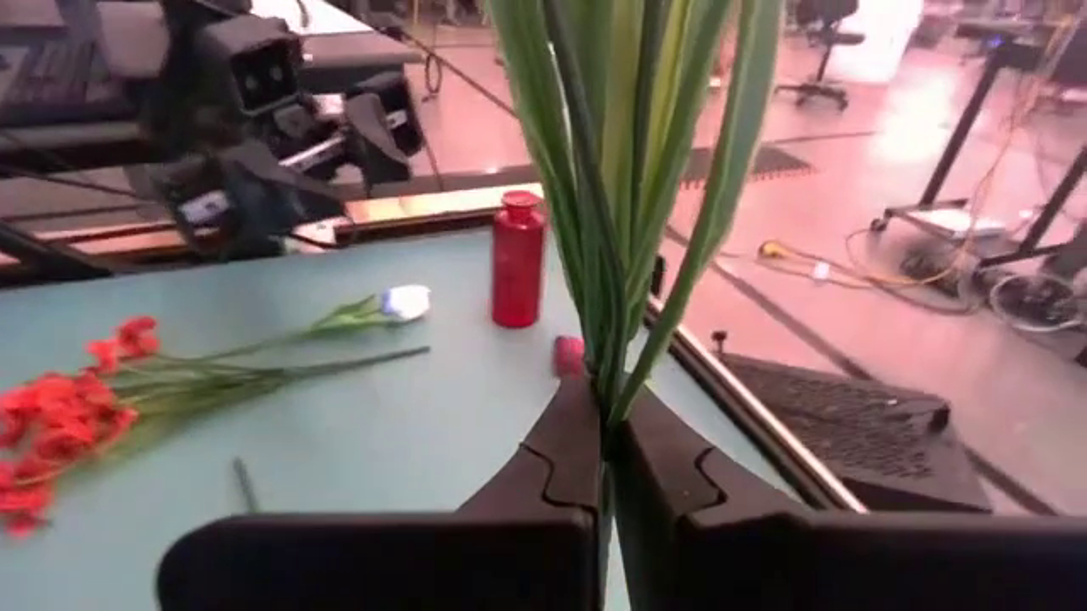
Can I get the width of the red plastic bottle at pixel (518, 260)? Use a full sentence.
The estimated width of the red plastic bottle at pixel (518, 260) is 48 mm.
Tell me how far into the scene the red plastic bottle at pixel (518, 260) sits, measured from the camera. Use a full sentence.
The red plastic bottle at pixel (518, 260) lies at roughly 533 mm from the camera.
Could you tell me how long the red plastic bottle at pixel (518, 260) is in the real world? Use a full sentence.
The maximum extent of the red plastic bottle at pixel (518, 260) is roughly 141 mm.
